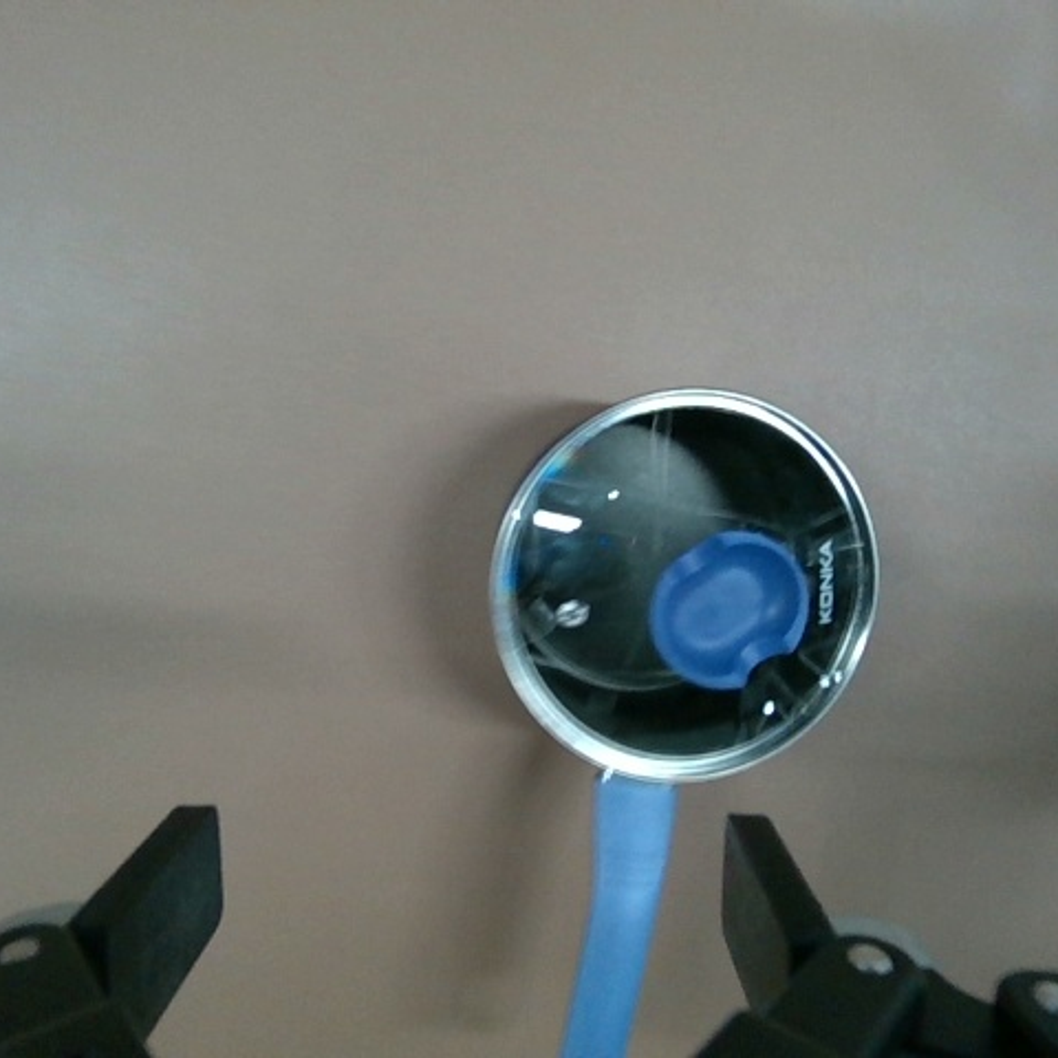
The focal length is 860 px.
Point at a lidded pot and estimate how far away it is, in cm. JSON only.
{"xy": [686, 583], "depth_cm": 33.4}
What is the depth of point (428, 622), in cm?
44.8
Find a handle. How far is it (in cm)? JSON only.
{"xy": [620, 929], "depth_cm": 38.1}
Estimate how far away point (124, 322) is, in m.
0.41
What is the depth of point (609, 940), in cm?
38.0
